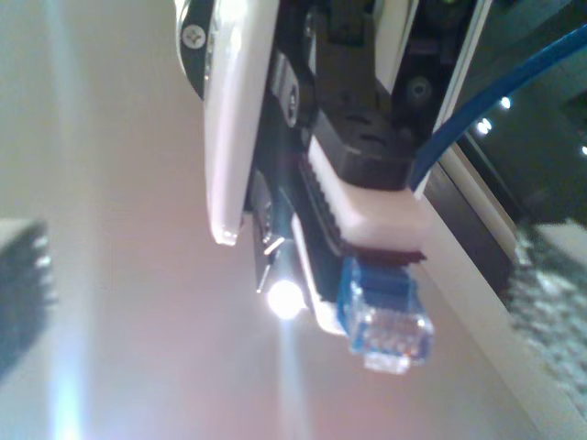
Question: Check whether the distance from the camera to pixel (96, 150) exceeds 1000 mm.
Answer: nope

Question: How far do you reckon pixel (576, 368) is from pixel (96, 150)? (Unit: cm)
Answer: approximately 57.7 cm

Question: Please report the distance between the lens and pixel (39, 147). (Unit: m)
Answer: approximately 0.594 m

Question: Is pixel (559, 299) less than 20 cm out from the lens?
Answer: yep

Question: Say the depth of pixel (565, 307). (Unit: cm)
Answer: approximately 9.8 cm

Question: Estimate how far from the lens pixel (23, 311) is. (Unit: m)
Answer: approximately 0.108 m

